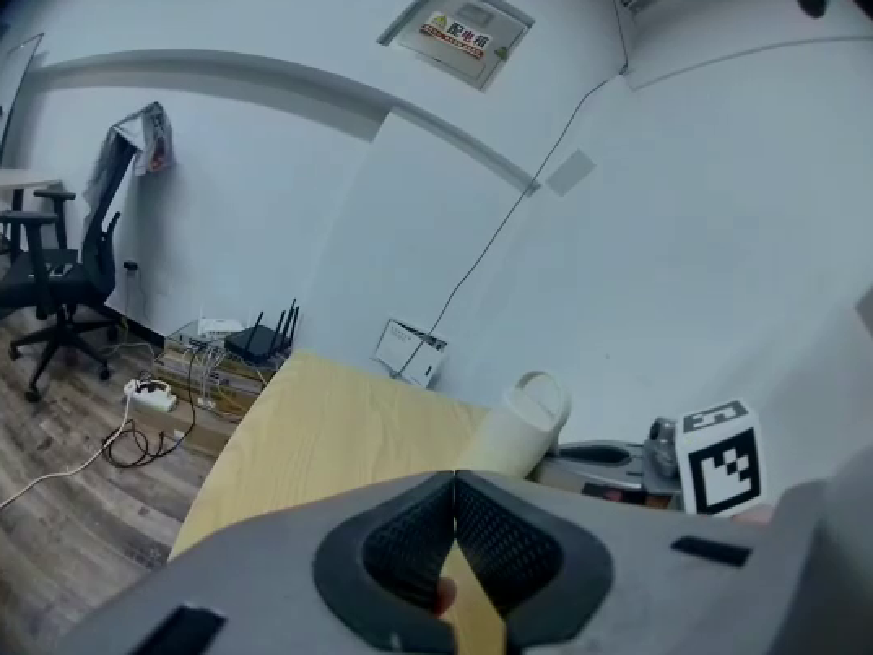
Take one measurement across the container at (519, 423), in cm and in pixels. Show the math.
Physical size ≈ 5.4 cm
Opposite edges: (491, 411), (545, 453)
Size in pixels = √((545 - 491)² + (453 - 411)²) = 68 px
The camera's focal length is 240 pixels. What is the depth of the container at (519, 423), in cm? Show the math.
Depth = focal length · physical size / size in pixels = 240 · 5.4 / 68 = 19.1 cm
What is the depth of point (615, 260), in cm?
56.4
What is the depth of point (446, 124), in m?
0.708
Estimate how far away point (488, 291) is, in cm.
103.3
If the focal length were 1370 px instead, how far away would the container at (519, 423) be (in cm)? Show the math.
Depth = focal length · physical size / size in pixels = 1370 · 5.4 / 68 = 108.8 cm
